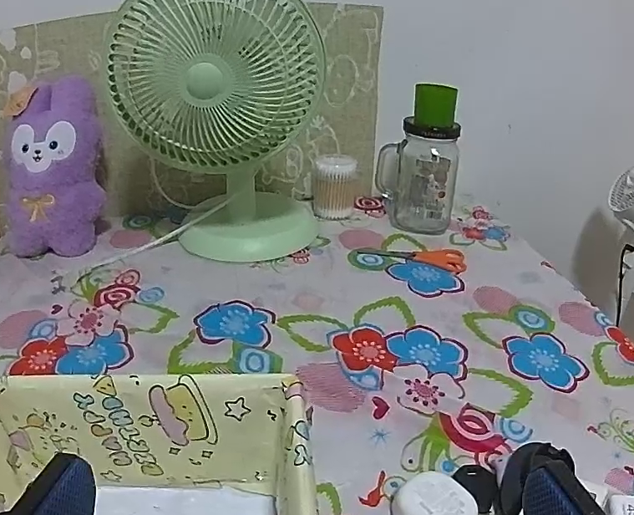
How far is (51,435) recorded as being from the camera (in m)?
0.261

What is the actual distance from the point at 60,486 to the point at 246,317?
0.397 m

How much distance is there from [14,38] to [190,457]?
1.919 feet

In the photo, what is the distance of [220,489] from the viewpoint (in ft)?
0.950

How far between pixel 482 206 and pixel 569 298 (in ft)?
0.835

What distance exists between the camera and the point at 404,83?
0.704 m

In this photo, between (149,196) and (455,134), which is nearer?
(455,134)

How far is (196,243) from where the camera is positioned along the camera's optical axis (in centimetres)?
59.4

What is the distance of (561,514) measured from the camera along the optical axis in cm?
7.8

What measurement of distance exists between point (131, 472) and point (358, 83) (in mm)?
582

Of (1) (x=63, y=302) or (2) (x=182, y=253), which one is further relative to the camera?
(2) (x=182, y=253)

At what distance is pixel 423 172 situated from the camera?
24.49 inches

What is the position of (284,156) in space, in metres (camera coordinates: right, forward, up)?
(-0.045, 0.718, 0.143)

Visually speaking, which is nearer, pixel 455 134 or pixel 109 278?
pixel 109 278

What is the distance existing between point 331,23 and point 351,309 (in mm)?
396

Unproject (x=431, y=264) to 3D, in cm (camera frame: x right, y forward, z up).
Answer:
(13.1, 58.1, -0.7)

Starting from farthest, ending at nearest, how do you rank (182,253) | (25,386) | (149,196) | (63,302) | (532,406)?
(149,196), (182,253), (63,302), (532,406), (25,386)

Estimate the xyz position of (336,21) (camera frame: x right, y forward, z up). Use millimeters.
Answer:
(27, 643, 320)

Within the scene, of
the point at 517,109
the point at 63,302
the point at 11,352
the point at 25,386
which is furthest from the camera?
the point at 517,109

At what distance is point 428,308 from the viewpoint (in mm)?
498

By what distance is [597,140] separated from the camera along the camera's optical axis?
2.676 feet

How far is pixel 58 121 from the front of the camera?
55.6 cm

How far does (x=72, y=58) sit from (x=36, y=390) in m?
0.498
